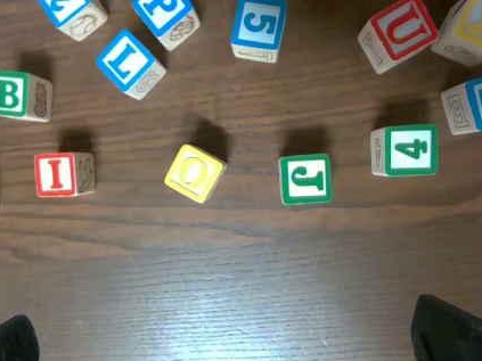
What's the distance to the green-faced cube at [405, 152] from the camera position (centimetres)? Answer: 22
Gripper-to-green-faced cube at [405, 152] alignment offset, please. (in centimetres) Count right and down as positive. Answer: +11, -1
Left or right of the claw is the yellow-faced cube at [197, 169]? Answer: left
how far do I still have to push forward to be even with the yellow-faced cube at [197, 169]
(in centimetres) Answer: 15
